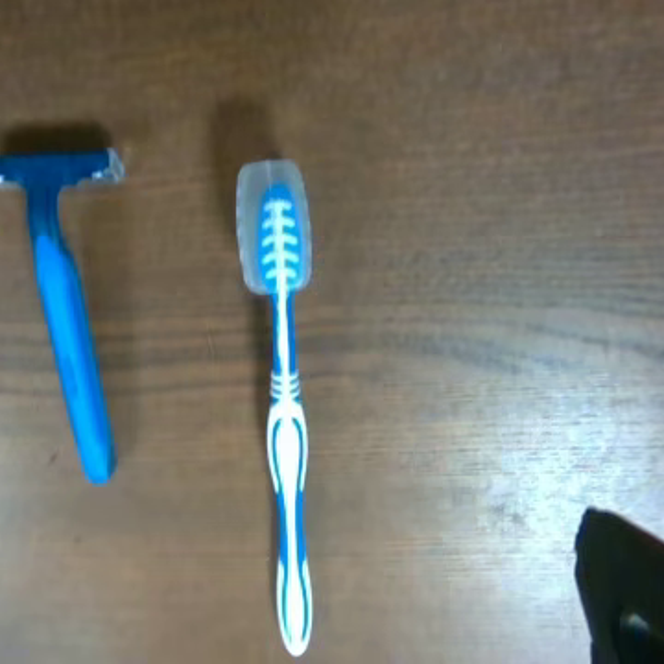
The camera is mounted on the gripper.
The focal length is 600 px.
the blue razor near column 41, row 174 sideways distance from gripper: 6.4 centimetres to the left.
the blue razor near column 41, row 174 vertical offset from gripper line, gripper frame: 4.0 centimetres up.
jaw tips to the blue razor near column 41, row 174 forward along the gripper's axis: 10.4 centimetres.
